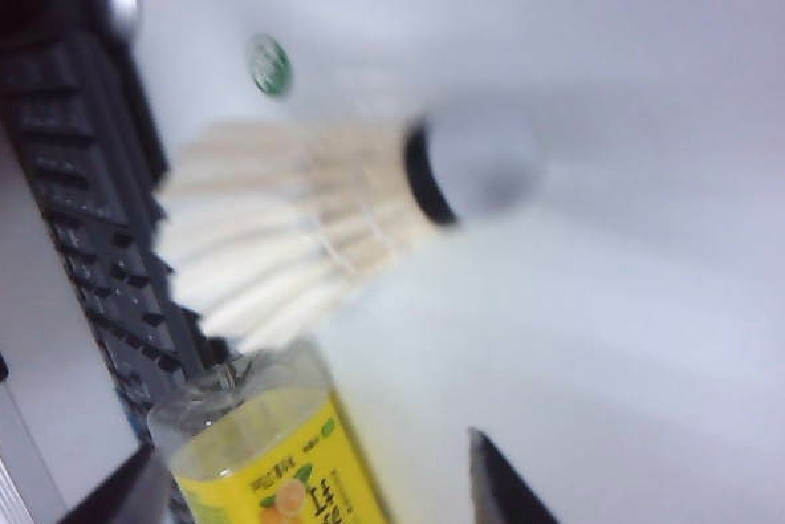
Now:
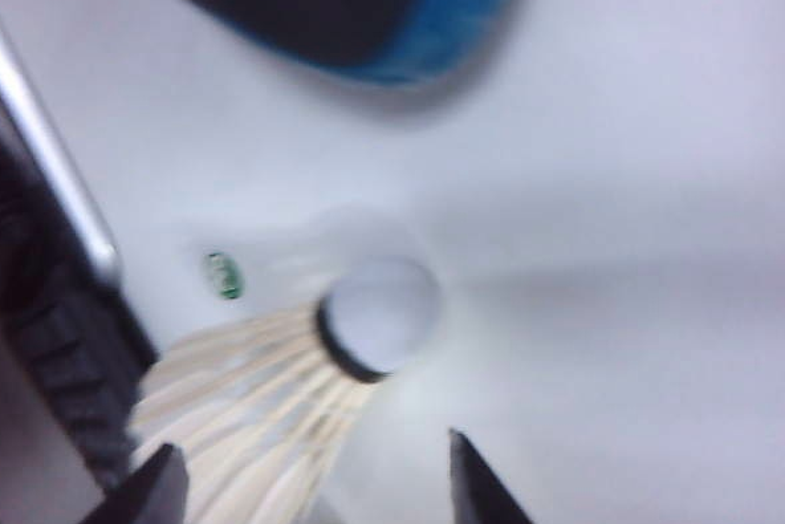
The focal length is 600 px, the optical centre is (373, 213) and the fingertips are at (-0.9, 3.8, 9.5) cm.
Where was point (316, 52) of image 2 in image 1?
out of view
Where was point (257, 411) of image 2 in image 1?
[310, 220]
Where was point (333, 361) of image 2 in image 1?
[410, 192]
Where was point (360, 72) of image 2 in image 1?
out of view
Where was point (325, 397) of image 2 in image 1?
[387, 225]
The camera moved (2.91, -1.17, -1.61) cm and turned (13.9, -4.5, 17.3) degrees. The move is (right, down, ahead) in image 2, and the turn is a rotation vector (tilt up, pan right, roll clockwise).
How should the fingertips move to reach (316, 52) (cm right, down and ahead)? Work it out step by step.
Match in image 1: out of view, so can't triangulate
Depth ≈ 9.4 cm
Right of the camera = (x − centre x) × depth / focal length = (316 − 373) × 9.4 / 600 = -0.9 cm
Down from the camera = (y − centre y) × depth / focal length = (52 − 213) × 9.4 / 600 = -2.5 cm
From the fingertips = (right, down, depth) − fingertips = (-0.9, -2.5, 9.4) − (-0.9, 3.8, 9.5) = (0.0, -6.3, -0.1) cm
Would the fingertips close on that exact spot? no
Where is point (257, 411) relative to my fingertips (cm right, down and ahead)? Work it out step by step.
Match in image 1: (310, 220)
Lens distortion: small
Corrected for the turn = (310, 220) rotated by (-13.9, 4.5, -17.3) degrees = (383, 378)
Parallax in x = 383 − 257 = 126 px
Pixels from centre = 383 − 373 = 10 px
Depth = (focal length × move right − pixels from centre × move ahead) / parallax = (600 × 2.91 − 10 × (-1.61)) / 126 = (1746 − (-16.1)) / 126 = 1762.1 / 126 = 14.0 cm
Right of the camera = (x − centre x) × depth / focal length = (257 − 373) × 14.0 / 600 = -2.7 cm
Down from the camera = (y − centre y) × depth / focal length = (411 − 213) × 14.0 / 600 = 4.6 cm
From the fingertips = (right, down, depth) − fingertips = (-2.7, 4.6, 14.0) − (-0.9, 3.8, 9.5) = (-1.8, 0.8, 4.5) cm
Would the fingertips close on that exact spot? no
